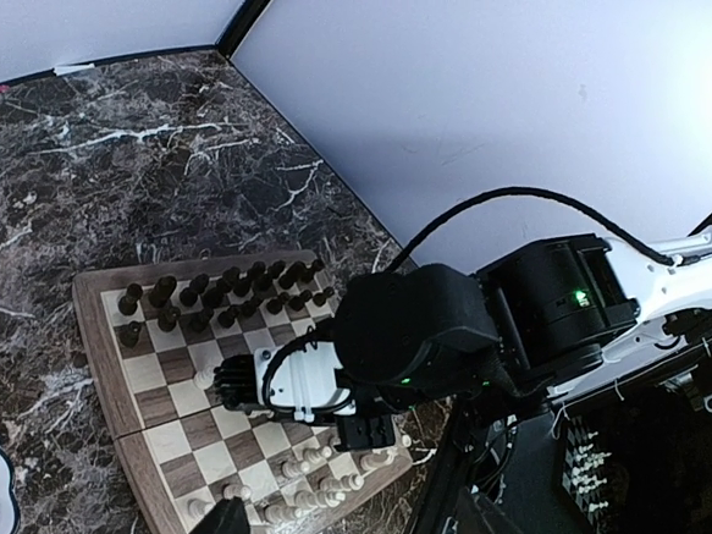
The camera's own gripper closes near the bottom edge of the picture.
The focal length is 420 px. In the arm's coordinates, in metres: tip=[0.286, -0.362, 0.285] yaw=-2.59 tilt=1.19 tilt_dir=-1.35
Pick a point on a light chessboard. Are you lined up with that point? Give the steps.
Light chessboard: pixel (183, 446)
Going straight down, the gripper lands at: (131, 531)
Error right in the image ~ 0.027 m
Error up in the image ~ 0.076 m
Image right, in the arm's axes = (cos(yaw), sin(yaw)) = (cos(-2.59), sin(-2.59)) = (-0.852, -0.524)
Image up, in the arm's axes = (-sin(yaw), cos(yaw)) = (0.524, -0.852)
Move = error right * image right + error up * image up = 0.027 * (-0.852, -0.524) + 0.076 * (0.524, -0.852) = (0.017, -0.079) m
Target = tip + move = (0.286, -0.362) + (0.017, -0.079) = (0.303, -0.441) m
Distance to move = sqrt(0.017**2 + (-0.079)**2) = 0.081 m
Lined up (within 0.02 m)? 0.081 >= 0.02, so no
